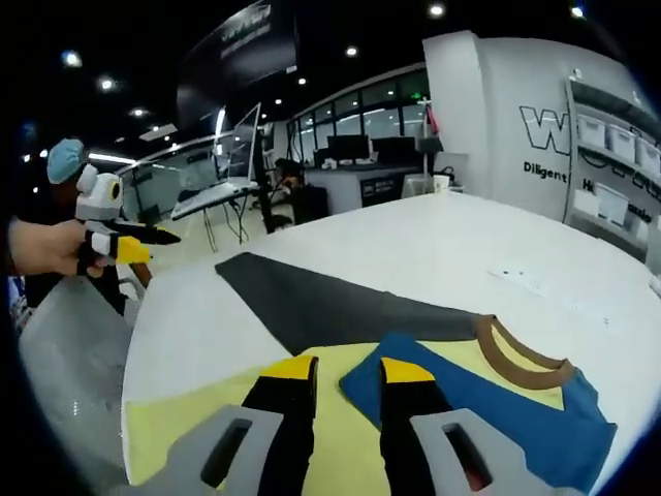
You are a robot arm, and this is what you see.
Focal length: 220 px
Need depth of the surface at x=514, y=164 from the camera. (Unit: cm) 163.9
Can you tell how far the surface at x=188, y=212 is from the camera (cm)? 46.4
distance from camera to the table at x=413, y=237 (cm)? 45.3
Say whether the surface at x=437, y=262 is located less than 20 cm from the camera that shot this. No.
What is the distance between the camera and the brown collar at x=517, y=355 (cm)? 15.5
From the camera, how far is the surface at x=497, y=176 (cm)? 186.6
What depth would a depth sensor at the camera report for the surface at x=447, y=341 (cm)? 19.8
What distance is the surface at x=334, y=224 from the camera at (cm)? 55.9
